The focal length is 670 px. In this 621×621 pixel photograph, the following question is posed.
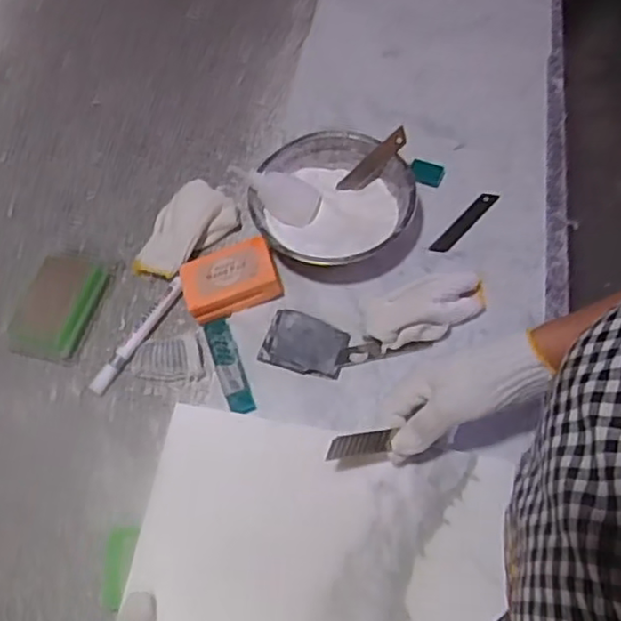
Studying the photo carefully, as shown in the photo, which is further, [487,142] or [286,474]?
[487,142]

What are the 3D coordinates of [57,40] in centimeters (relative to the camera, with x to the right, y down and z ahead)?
(-34.7, -37.0, 91.2)

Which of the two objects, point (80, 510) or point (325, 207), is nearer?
point (80, 510)

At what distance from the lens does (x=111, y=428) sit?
0.622 meters

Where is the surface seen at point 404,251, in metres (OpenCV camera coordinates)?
(0.097, -0.061, 0.686)

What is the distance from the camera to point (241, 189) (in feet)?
2.429

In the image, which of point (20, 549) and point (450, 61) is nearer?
point (20, 549)

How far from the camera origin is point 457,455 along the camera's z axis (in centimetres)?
56.8

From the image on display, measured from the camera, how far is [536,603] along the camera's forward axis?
307mm

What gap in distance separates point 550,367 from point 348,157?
33.3cm

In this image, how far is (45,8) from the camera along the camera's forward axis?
0.939 m

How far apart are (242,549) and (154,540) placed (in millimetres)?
68

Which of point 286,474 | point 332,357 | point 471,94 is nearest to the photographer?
point 286,474

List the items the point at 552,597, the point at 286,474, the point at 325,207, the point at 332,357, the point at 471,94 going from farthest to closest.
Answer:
the point at 471,94, the point at 325,207, the point at 332,357, the point at 286,474, the point at 552,597

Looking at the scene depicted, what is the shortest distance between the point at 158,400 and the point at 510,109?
20.58 inches

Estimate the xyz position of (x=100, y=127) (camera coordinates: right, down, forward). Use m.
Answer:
(-0.258, -0.225, 0.821)

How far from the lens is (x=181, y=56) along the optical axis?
0.870m

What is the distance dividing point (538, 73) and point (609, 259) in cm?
91.5

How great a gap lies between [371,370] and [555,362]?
0.612 feet

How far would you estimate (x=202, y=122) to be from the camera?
80.4cm

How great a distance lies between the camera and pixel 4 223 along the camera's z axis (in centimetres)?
75.1

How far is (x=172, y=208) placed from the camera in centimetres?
72.7

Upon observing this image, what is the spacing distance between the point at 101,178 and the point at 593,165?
1354 millimetres
